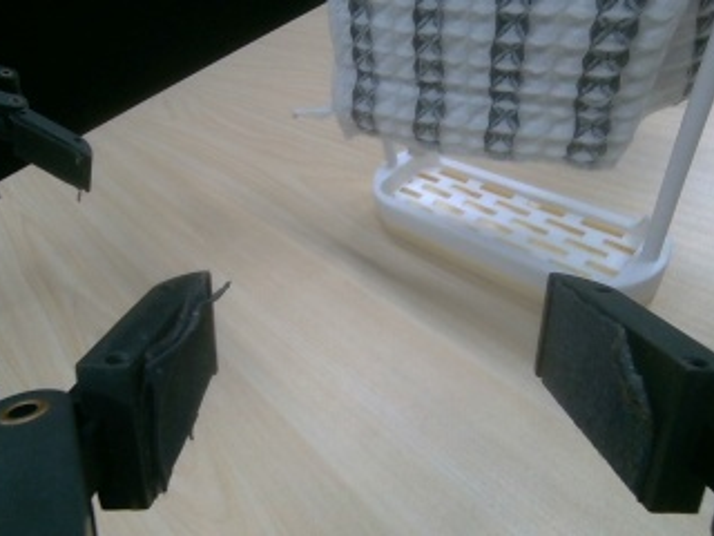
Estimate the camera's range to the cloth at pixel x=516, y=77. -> 19.3 centimeters
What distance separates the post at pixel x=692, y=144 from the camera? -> 18.3 centimeters
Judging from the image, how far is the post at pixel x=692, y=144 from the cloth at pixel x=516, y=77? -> 6.8 centimeters
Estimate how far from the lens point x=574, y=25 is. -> 16.8 centimeters
